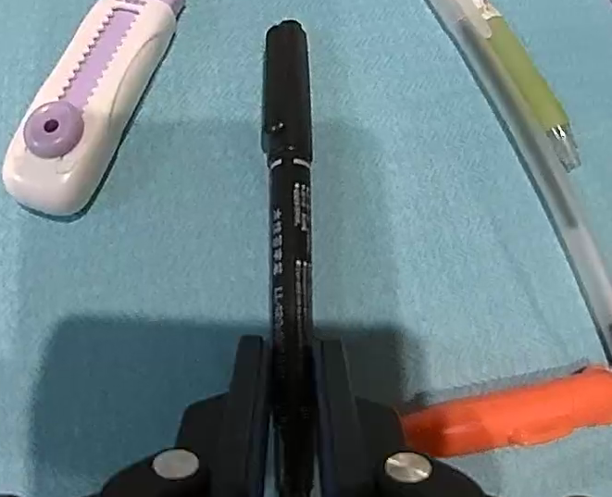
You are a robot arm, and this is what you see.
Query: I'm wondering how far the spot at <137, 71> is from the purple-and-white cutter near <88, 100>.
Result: 17mm
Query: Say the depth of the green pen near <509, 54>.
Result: 162mm
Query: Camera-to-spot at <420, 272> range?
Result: 142mm
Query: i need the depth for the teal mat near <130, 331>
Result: 128mm
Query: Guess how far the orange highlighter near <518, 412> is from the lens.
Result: 121mm
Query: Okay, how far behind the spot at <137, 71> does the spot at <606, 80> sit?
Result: 33mm
